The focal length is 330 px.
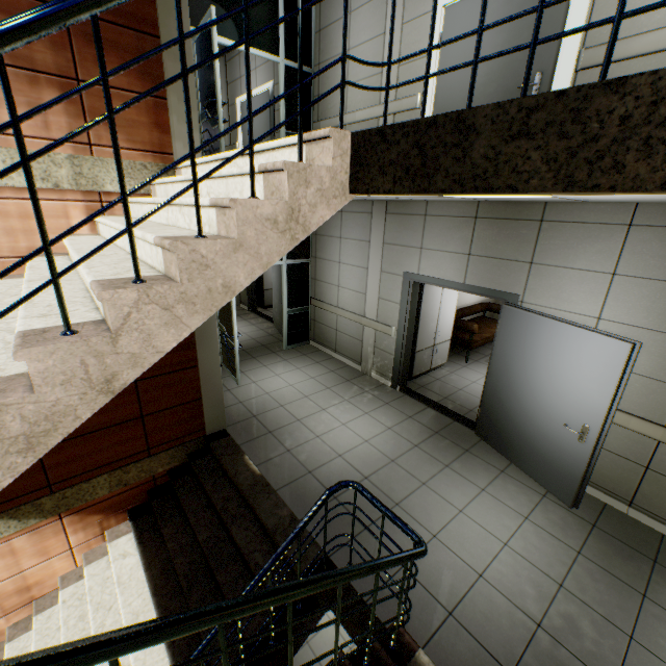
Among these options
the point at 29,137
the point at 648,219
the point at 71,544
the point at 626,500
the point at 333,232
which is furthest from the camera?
the point at 333,232

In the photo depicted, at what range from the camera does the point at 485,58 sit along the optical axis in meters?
1.42

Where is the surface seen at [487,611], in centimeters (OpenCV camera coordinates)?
(130, 234, 280)

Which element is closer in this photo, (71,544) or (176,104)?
(176,104)

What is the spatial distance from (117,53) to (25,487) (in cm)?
447

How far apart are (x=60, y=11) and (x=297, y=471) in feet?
13.8

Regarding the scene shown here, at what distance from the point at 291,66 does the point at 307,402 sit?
600 cm

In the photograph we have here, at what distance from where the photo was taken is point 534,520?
3656 millimetres

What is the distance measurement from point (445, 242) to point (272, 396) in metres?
3.78

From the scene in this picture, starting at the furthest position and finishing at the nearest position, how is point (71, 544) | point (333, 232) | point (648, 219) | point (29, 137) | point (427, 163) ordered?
point (333, 232) > point (71, 544) > point (648, 219) > point (29, 137) > point (427, 163)

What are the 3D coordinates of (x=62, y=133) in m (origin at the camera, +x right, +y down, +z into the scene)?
(-2.42, -1.79, 2.99)

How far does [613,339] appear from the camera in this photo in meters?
3.22

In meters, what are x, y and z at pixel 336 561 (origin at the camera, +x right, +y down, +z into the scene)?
(0.03, 2.16, 3.15)

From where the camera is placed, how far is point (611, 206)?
3.39 meters

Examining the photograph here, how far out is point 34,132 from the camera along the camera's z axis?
2.88 metres

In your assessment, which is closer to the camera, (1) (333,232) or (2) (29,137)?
(2) (29,137)

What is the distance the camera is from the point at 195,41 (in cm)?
496

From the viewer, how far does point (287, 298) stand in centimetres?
741

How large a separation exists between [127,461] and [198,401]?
3.54 feet

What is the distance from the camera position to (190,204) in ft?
6.01

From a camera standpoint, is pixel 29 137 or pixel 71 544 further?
pixel 71 544

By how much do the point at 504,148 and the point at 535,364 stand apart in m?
3.49

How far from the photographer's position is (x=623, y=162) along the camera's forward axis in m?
0.97
